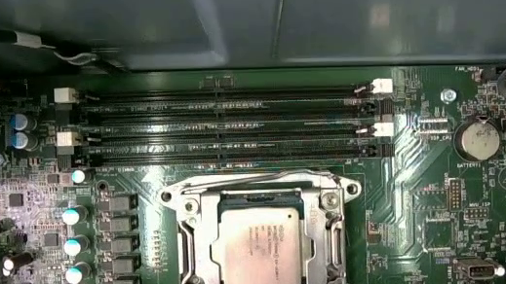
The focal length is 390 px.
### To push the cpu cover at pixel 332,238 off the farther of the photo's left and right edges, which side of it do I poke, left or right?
right

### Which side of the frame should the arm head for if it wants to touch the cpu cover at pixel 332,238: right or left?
right

